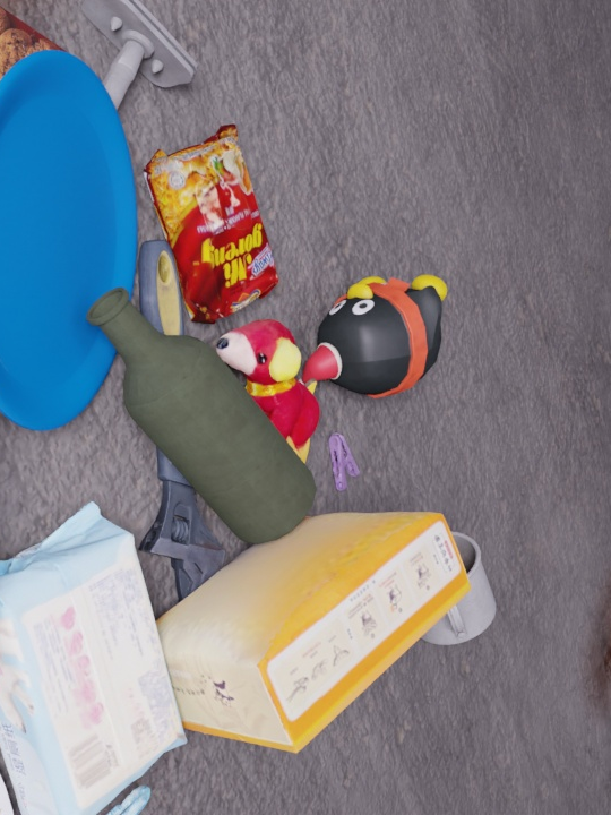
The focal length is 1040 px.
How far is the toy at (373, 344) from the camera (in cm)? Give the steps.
Edges: (301, 379), (446, 284)
True size across the line of sight: about 14.4 cm
Size in pixels = sqrt((446 - 301)^2 + (379 - 284)^2) = 173 px
Distance from the camera = focal length * true size / size in pixels = 1040 * 14.4 / 173 = 86.6 cm
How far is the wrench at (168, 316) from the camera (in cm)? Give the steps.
Edges: (140, 245), (195, 590)
True size across the line of sight: about 25.2 cm
Size in pixels = sqrt((195 - 140)^2 + (590 - 245)^2) = 349 px
Distance from the camera = focal length * true size / size in pixels = 1040 * 25.2 / 349 = 75.1 cm
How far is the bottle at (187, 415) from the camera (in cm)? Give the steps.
Edges: (100, 297), (295, 528)
True size across the line of sight: about 20.4 cm
Size in pixels = sqrt((295 - 100)^2 + (528 - 297)^2) = 302 px
Distance from the camera = focal length * true size / size in pixels = 1040 * 20.4 / 302 = 70.3 cm
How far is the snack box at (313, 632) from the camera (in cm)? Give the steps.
Edges: (182, 720), (444, 517)
True size across the line of sight: about 22.9 cm
Size in pixels = sqrt((444 - 182)^2 + (720 - 517)^2) = 331 px
Distance from the camera = focal length * true size / size in pixels = 1040 * 22.9 / 331 = 72.0 cm
